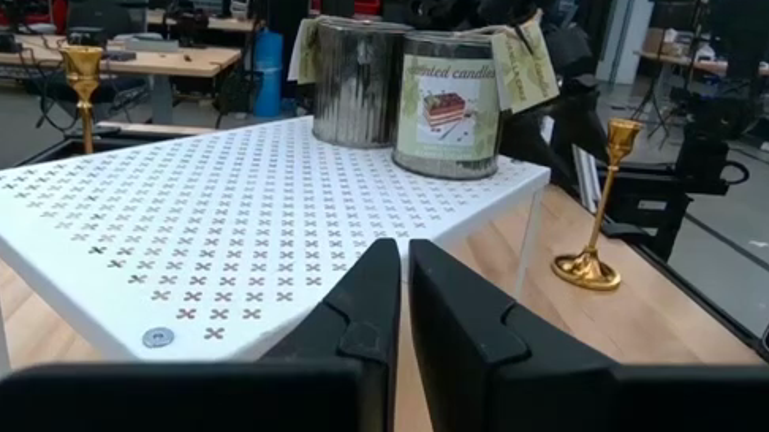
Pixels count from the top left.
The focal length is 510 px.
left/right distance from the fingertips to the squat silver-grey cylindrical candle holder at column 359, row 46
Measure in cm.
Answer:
Left 1.0cm.
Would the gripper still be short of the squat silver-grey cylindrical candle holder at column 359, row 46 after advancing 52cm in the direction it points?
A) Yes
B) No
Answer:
B)
